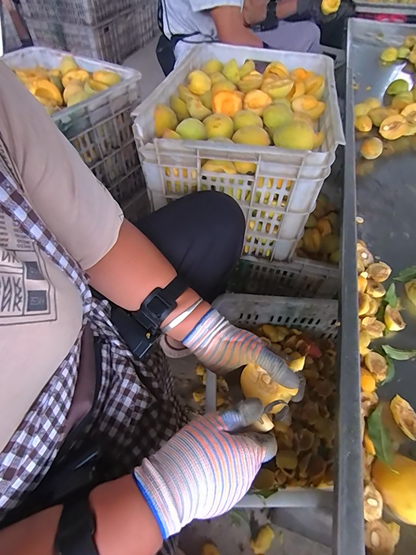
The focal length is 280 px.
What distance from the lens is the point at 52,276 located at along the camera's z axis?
0.210 m

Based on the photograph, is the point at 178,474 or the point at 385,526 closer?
the point at 178,474

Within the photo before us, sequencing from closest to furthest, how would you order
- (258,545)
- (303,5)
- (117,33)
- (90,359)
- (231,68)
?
(90,359) < (258,545) < (231,68) < (303,5) < (117,33)

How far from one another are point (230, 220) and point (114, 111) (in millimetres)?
384

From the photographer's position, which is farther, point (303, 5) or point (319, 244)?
point (303, 5)

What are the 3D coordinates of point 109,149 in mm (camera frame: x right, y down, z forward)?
(-227, -295, 648)

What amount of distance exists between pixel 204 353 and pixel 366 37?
1.789m

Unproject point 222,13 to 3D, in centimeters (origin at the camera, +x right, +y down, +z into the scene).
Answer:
(4.2, -74.8, 79.5)

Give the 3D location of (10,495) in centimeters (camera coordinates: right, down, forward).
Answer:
(-16.5, 18.2, 23.4)

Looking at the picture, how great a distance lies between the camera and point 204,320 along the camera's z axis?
0.358 m

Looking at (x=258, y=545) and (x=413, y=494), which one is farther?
(x=258, y=545)

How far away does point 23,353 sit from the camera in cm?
18.7

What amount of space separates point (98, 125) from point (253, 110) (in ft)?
1.058

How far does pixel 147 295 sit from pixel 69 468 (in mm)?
188

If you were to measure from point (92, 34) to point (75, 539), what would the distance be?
93.21 inches

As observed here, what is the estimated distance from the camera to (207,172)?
497mm

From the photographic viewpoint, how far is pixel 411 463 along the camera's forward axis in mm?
300

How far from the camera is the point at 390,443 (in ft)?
1.053

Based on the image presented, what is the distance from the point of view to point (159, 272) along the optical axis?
1.195 feet

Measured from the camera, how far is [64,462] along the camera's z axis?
0.280 m

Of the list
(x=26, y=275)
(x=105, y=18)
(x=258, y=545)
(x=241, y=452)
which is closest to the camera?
(x=26, y=275)

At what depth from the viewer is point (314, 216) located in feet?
2.720

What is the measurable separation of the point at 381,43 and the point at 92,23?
163.3 centimetres
